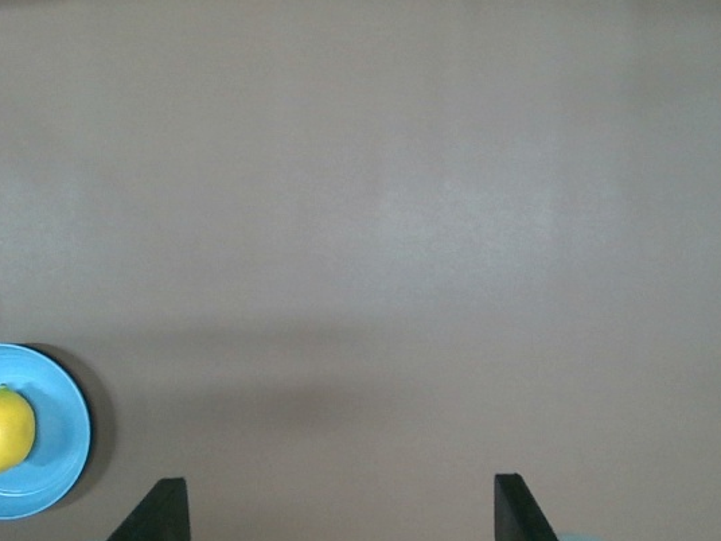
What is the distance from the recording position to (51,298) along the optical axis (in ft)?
1.99

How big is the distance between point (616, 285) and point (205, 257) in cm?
47.1

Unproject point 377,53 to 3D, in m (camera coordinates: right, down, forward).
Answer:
(0.019, -0.244, 0.593)

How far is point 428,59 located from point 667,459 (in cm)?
53.5

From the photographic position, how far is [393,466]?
591 millimetres

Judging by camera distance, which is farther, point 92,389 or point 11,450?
point 92,389

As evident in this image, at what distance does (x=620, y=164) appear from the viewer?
583 millimetres

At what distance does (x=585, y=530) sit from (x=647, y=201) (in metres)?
0.39

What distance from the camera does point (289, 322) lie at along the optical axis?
596mm

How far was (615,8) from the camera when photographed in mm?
584

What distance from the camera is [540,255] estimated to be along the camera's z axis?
0.59m

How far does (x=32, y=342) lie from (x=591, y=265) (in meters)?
0.65

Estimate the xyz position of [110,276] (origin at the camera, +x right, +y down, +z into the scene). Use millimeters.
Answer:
(-285, 7, 603)

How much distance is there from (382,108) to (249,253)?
0.22m

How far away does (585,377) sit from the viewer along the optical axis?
1.916ft

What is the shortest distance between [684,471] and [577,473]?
125mm

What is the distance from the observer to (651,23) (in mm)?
582

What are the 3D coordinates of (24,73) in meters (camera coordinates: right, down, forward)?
(-0.380, -0.223, 0.607)

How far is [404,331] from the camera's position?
0.59m
